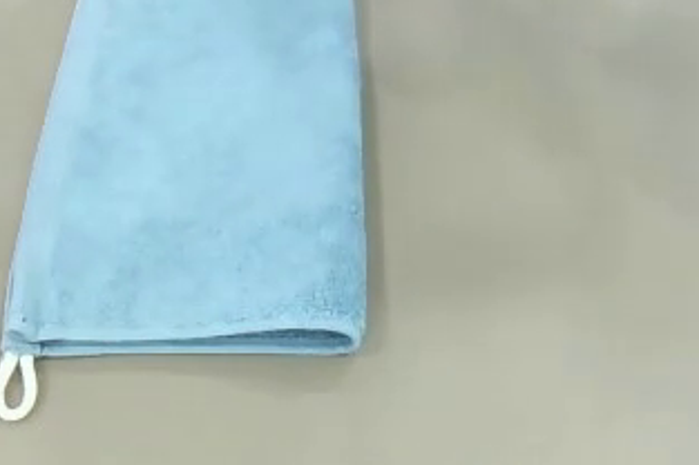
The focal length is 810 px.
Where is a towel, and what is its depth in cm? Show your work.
Location: (193, 224)
Endpoints: (35, 163), (361, 151)
Span in the image = √((361 − 35)² + (163 − 151)²) = 326 px
Real span ≈ 17.6 cm
Distance from the camera = focal length × real span ÷ span in the image = 810 × 17.6 ÷ 326 = 43.7 cm
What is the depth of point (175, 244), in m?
0.40
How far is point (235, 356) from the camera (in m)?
0.37
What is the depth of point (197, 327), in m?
0.38
